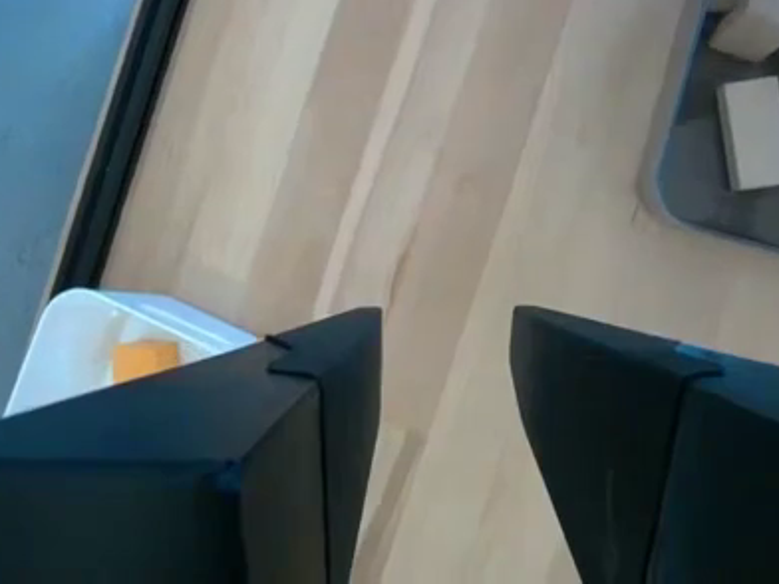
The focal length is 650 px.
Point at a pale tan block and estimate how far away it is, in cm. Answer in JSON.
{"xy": [752, 110], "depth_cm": 35.9}
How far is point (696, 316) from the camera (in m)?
0.376
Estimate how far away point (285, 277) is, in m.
0.413
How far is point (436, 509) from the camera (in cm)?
39.1
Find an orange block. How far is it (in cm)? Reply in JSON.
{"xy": [152, 352], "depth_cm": 40.5}
